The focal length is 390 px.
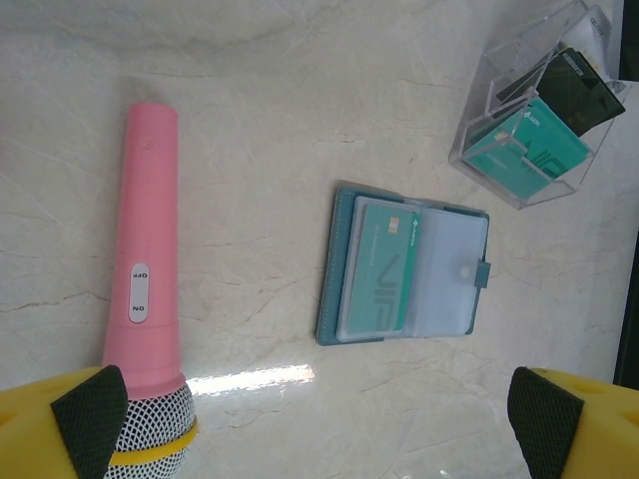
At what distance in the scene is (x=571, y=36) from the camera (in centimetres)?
27.1

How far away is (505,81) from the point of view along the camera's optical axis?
0.984 ft

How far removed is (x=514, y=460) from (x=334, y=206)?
1.179 feet

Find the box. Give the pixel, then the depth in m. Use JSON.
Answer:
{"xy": [477, 121], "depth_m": 0.299}

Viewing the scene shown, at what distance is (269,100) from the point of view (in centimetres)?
22.3

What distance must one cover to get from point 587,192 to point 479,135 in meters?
0.21

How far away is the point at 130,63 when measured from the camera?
0.19 meters

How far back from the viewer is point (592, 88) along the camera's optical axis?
282 mm

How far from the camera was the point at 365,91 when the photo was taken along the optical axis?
10.08 inches

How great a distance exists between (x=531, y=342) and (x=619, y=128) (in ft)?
0.86

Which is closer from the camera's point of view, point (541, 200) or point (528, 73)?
point (528, 73)

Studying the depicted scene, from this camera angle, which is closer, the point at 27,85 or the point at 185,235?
the point at 27,85

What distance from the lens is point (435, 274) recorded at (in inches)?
11.50

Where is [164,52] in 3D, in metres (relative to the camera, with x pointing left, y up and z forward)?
(0.074, 0.093, 0.193)

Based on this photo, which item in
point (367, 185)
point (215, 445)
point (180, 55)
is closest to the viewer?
point (180, 55)

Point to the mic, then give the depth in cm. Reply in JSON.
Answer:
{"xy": [151, 249], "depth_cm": 17.4}

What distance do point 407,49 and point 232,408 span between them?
0.861ft

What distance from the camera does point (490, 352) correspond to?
362 millimetres

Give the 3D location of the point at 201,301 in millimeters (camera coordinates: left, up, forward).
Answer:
(63, -34, 218)

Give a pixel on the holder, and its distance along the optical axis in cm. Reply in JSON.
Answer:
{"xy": [328, 300], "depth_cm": 25.2}
